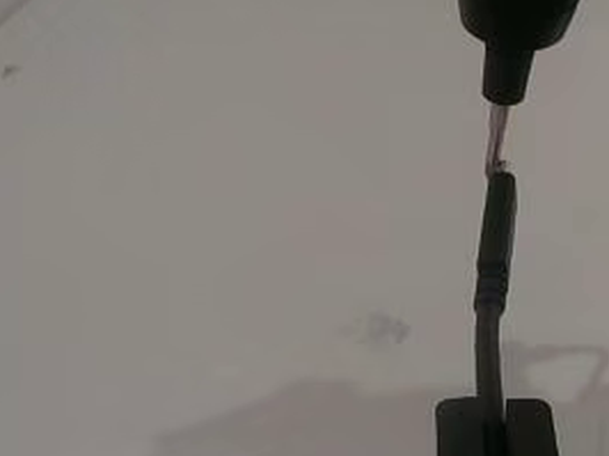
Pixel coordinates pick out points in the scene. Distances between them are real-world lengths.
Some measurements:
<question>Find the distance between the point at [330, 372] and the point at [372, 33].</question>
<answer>9.8in.</answer>
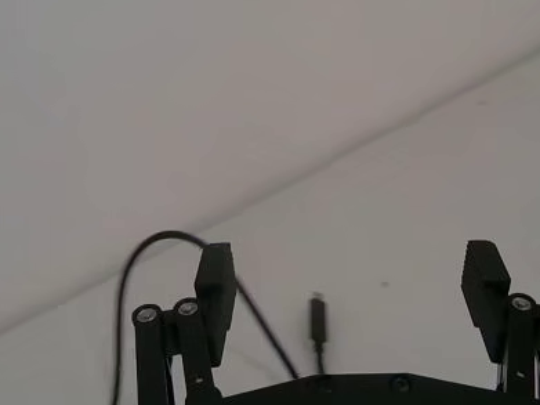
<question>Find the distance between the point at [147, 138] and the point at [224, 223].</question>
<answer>4.8in.</answer>
